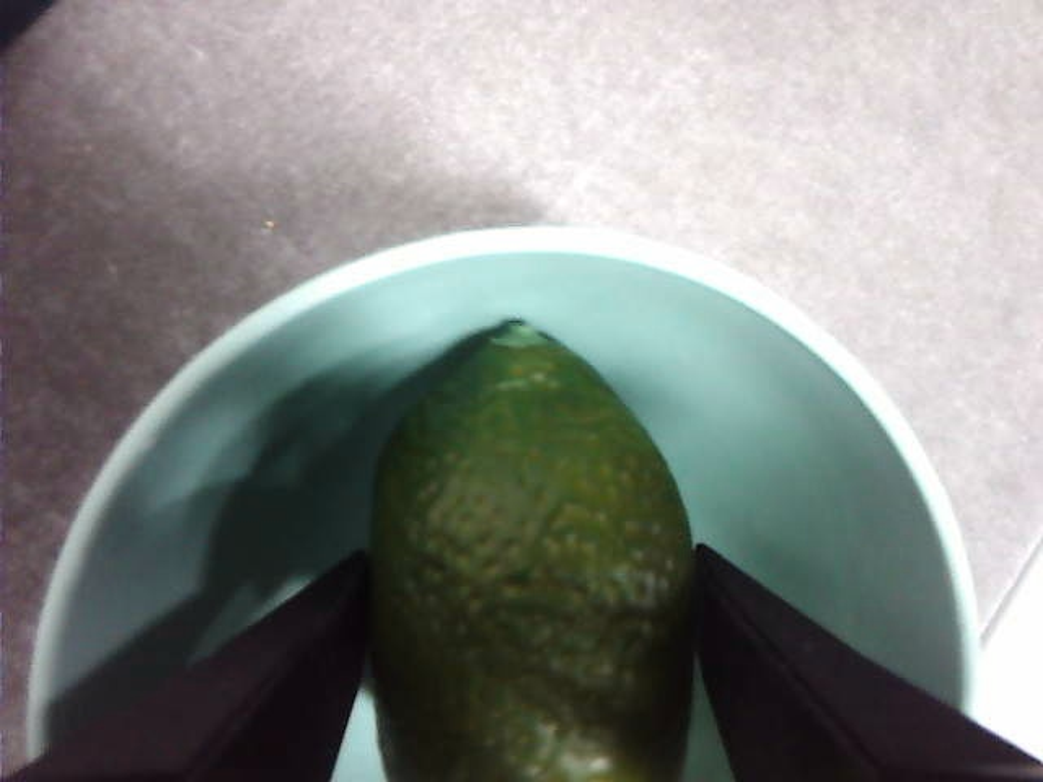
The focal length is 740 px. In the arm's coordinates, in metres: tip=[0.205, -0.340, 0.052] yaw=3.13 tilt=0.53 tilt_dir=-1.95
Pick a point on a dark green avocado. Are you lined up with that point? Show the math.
Dark green avocado: at (530, 556)
Where the gripper would land: (539, 569)
Error right in the picture ≈ -0.009 m
Error up in the picture ≈ 0.005 m
Picture right, in the arm's axes = (cos(yaw), sin(yaw)) = (cos(3.13), sin(3.13)) = (-1.000, 0.012)
Picture up, in the arm's axes = (-sin(yaw), cos(yaw)) = (-0.012, -1.000)
Move = error right * picture right + error up * picture up = -0.009 * (-1.000, 0.012) + 0.005 * (-0.012, -1.000) = (0.009, -0.005) m
Goal = tip + move = (0.205, -0.340) + (0.009, -0.005) = (0.214, -0.345) m
Distance to move = sqrt(0.009^2 + (-0.005)^2) = 0.010 m
Lined up (within 0.02 m)? 0.010 < 0.02, so yes
